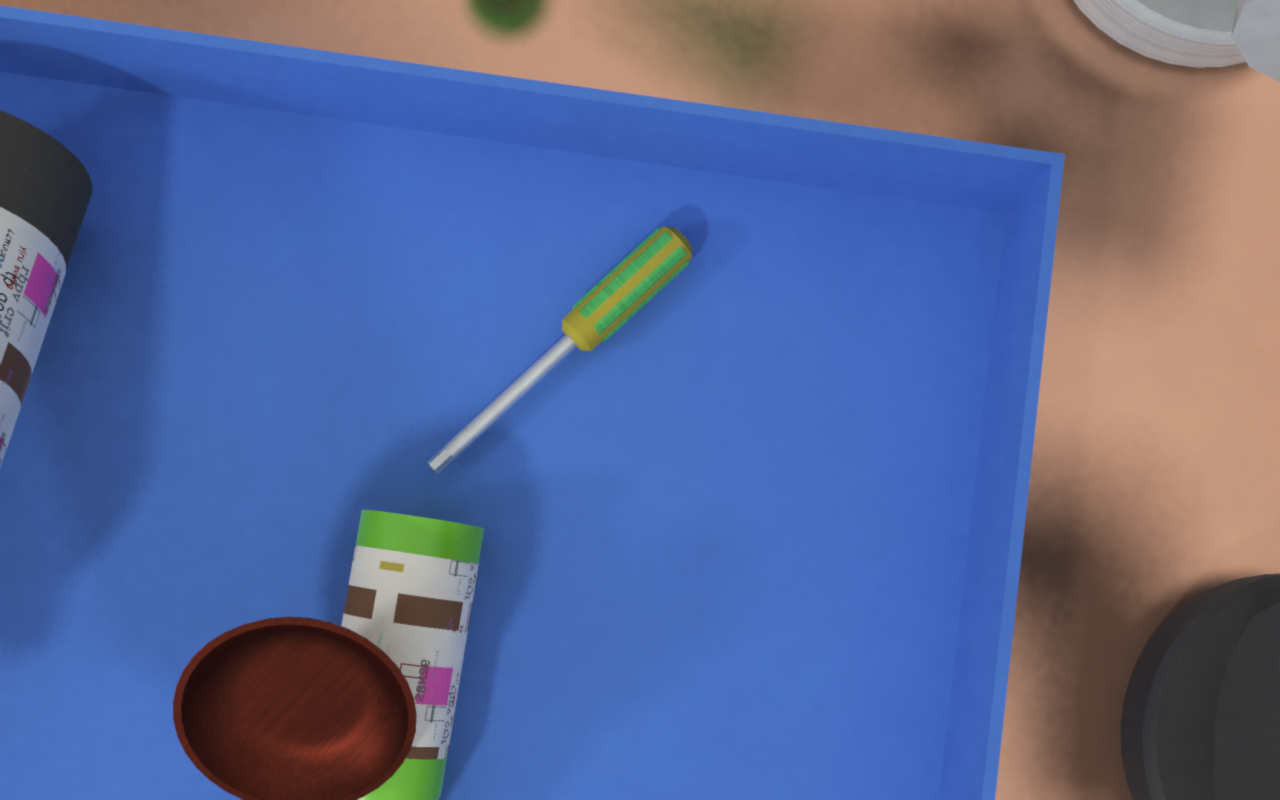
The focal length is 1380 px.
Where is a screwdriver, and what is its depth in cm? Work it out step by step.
Location: (589, 323)
Edges: (432, 468), (683, 236)
Size in the image = √((683 − 432)² + (468 − 236)²) = 342 px
True size ≈ 14.9 cm
Depth = focal length × true size ÷ size in the image = 1380 × 14.9 ÷ 342 = 60.1 cm
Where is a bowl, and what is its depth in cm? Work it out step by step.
Location: (294, 711)
Edges: (173, 708), (415, 708)
Size in the image = 415 − 173 = 242 px
True size ≈ 8.9 cm
Depth = focal length × true size ÷ size in the image = 1380 × 8.9 ÷ 242 = 50.8 cm
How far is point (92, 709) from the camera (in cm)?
59.8
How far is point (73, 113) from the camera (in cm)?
63.6
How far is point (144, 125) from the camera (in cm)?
63.5
